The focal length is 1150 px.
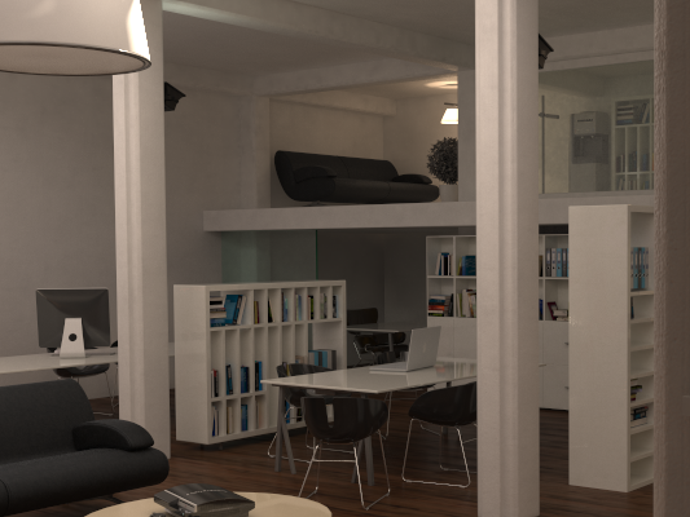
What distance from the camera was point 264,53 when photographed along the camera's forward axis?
1803 centimetres

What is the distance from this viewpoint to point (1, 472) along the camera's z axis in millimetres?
9115

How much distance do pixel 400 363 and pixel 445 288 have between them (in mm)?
4490

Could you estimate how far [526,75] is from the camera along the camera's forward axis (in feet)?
31.1

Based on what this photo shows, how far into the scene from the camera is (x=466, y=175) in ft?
57.1

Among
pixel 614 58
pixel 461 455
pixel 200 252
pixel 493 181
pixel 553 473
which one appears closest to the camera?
pixel 493 181

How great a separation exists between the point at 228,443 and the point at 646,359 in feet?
17.2

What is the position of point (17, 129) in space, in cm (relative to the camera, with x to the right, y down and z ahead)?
(-473, -186, 1735)

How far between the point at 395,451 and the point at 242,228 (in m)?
7.29

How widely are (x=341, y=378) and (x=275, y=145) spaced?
9.84m

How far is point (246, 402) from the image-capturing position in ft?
44.9

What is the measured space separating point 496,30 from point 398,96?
13536mm

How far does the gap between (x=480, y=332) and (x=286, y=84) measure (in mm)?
11108

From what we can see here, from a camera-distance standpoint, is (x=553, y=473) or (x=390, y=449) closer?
(x=553, y=473)

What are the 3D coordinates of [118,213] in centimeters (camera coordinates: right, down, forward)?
(-241, -47, 1262)

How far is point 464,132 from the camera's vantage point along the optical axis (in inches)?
687

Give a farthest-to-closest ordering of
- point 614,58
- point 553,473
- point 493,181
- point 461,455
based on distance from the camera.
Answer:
point 614,58, point 461,455, point 553,473, point 493,181

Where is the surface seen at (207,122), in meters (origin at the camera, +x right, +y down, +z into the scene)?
(-2.32, -2.33, 20.08)

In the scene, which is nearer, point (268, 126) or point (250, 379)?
point (250, 379)

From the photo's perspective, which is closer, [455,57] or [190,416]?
[190,416]

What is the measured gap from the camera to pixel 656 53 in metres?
1.72

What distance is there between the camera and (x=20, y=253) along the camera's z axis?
17.4 meters

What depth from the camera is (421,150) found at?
22957 millimetres
